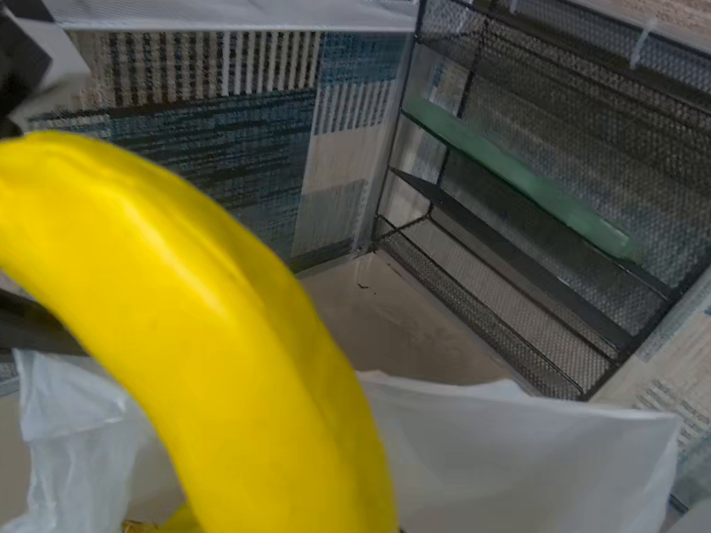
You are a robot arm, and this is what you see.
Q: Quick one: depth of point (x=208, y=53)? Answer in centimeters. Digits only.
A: 47.9
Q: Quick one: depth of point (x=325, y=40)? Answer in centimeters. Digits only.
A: 56.8
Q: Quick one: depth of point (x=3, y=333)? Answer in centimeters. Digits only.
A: 11.7
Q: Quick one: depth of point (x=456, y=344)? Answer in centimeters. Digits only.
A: 67.6
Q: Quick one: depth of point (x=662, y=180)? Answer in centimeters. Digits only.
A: 49.2
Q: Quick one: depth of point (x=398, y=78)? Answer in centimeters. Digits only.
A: 68.7
